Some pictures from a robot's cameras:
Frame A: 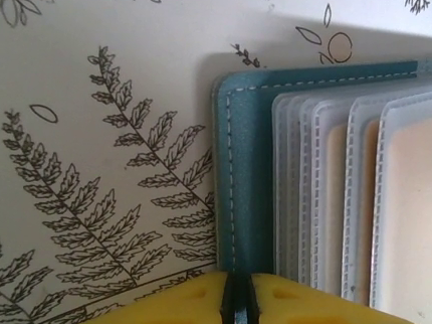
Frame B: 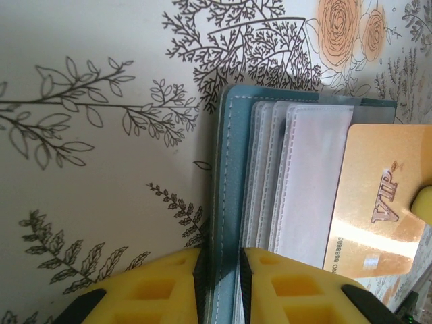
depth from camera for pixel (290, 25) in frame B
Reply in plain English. Pixel (290, 25) in frame B sits about 99 mm away.
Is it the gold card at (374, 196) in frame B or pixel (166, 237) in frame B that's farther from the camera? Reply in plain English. My answer is the gold card at (374, 196) in frame B.
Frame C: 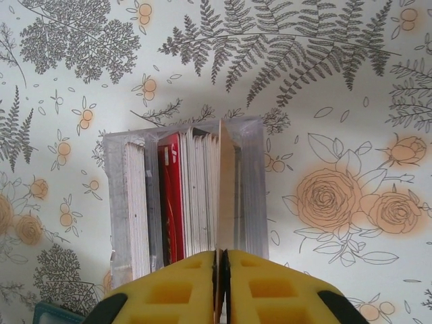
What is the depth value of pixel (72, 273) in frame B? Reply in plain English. Close to 65 mm.
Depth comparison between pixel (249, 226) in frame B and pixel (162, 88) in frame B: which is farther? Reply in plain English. Pixel (249, 226) in frame B is further.
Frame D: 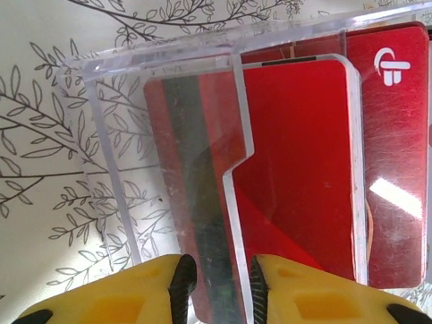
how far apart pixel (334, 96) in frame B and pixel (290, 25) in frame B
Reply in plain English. I'd say 42 mm.
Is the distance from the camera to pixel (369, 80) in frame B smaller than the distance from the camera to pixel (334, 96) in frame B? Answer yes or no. No
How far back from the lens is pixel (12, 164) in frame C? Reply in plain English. Somewhere near 240 mm.
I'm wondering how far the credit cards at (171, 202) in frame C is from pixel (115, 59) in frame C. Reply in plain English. About 140 mm apart.
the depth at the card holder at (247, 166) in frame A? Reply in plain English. Its depth is about 87 mm.
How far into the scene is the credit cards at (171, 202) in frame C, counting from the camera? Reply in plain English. It's 138 mm away.
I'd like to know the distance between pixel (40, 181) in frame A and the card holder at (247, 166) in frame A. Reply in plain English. 42 mm
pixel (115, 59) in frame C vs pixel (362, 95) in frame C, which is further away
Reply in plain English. Probably pixel (115, 59) in frame C.
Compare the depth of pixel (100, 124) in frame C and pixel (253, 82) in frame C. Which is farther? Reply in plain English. I think pixel (100, 124) in frame C.
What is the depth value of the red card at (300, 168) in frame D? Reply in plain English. The red card at (300, 168) in frame D sits about 86 mm away.
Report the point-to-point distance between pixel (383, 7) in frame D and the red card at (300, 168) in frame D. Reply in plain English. 178 mm
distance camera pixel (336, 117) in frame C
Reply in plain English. Maybe 173 mm.
